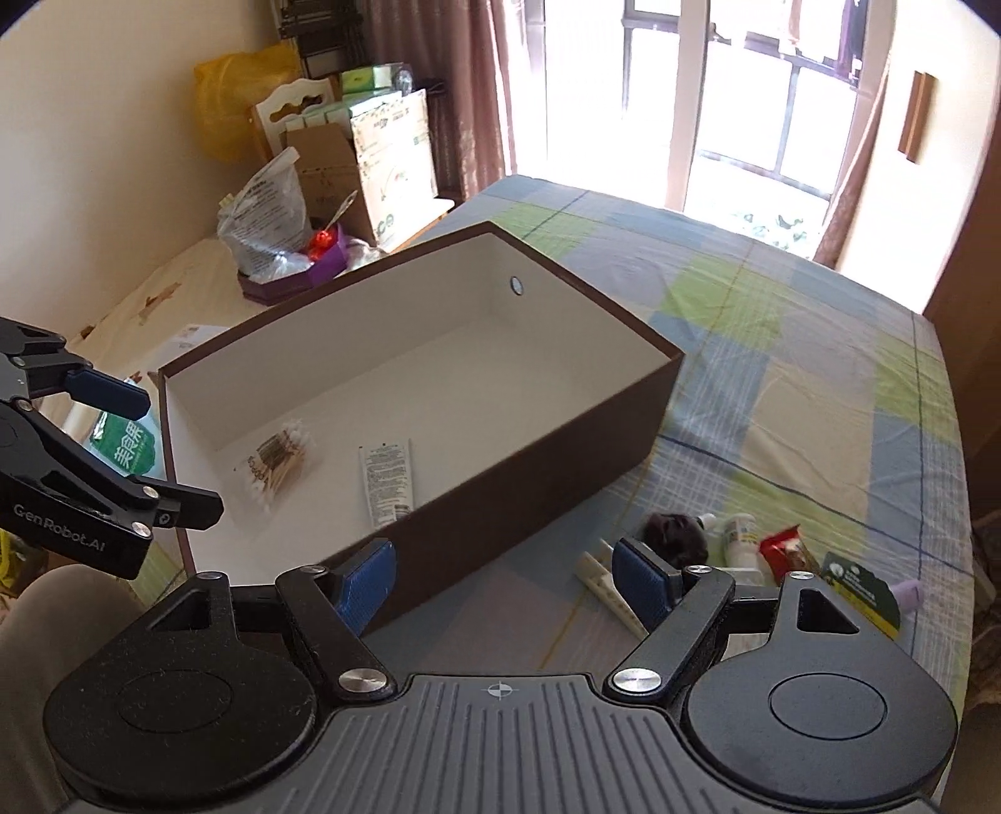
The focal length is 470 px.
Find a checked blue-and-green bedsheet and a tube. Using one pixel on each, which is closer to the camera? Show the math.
Checked blue-and-green bedsheet: at (781, 350), depth ≈ 47.0 cm
Tube: at (386, 483), depth ≈ 36.7 cm
Compare the depths: 36.7 < 47.0
Answer: tube
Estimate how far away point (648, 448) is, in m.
0.380
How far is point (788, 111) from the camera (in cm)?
116.2
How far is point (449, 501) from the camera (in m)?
0.243
